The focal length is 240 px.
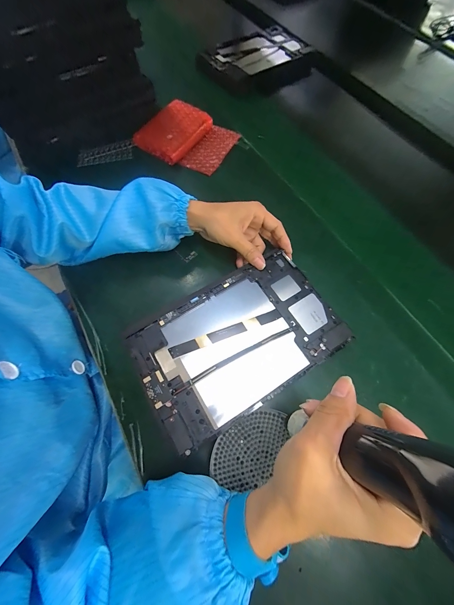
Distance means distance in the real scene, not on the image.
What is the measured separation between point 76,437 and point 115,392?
6.2 cm

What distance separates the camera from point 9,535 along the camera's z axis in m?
0.18

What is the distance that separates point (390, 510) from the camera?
129 millimetres

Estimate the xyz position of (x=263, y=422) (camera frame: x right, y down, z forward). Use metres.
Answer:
(0.041, 0.137, 0.271)

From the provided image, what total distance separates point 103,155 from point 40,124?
97mm

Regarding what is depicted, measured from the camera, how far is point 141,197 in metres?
0.29

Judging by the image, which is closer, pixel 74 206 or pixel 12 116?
pixel 74 206

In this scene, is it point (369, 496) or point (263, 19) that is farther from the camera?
point (263, 19)

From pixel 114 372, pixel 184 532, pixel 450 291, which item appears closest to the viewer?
pixel 184 532

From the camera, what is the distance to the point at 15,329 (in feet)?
0.84

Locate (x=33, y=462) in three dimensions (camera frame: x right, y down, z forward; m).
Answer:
(-0.188, 0.156, 0.231)

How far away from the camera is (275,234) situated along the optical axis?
1.058ft

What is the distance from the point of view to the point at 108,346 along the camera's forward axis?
12.14 inches

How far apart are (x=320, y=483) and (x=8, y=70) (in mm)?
609

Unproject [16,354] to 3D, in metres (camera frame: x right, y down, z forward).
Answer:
(-0.208, 0.052, 0.235)

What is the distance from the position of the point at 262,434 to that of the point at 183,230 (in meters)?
0.27

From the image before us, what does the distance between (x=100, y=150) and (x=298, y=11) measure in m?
0.80

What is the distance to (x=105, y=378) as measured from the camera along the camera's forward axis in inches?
11.64

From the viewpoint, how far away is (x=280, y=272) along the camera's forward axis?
0.32 metres

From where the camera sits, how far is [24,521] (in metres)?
0.19

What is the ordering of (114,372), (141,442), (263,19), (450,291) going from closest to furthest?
(141,442), (114,372), (450,291), (263,19)

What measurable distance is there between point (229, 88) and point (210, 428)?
66.4 cm
